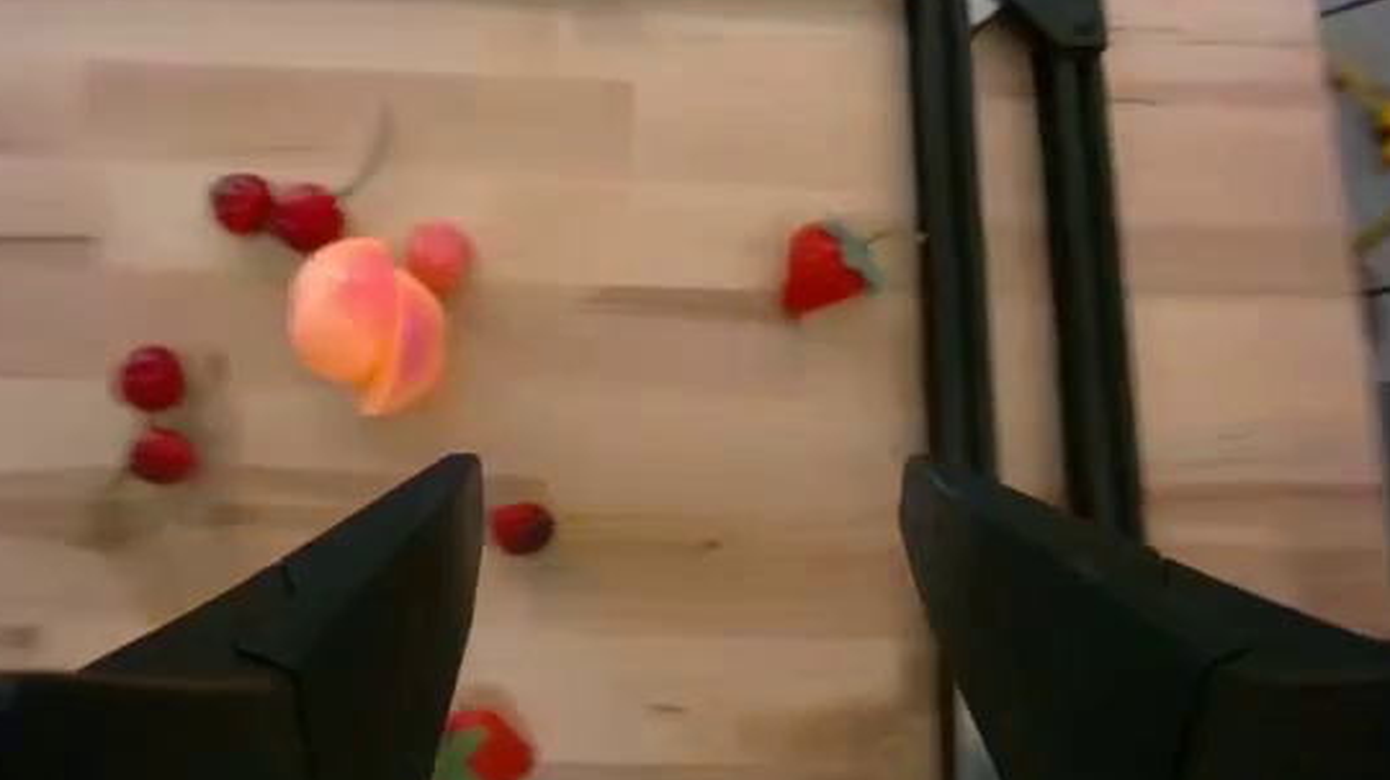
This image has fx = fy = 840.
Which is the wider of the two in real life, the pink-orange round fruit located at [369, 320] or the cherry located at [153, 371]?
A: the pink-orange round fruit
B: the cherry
A: the pink-orange round fruit
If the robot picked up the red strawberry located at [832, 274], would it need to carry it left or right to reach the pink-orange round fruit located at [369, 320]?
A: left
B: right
A: left
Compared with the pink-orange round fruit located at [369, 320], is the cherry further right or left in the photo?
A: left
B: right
A: left
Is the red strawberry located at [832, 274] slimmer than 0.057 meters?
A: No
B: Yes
B: Yes
